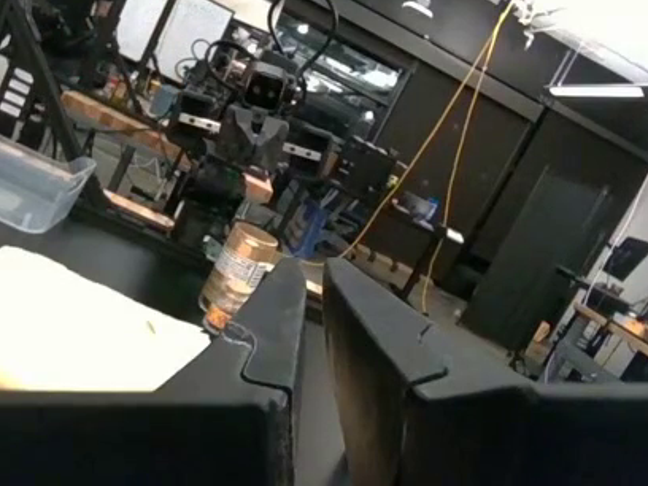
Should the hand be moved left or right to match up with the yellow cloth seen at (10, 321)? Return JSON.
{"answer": "left"}

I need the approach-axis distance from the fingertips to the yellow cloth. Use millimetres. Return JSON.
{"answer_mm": 242}

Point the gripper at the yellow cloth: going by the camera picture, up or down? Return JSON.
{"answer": "down"}

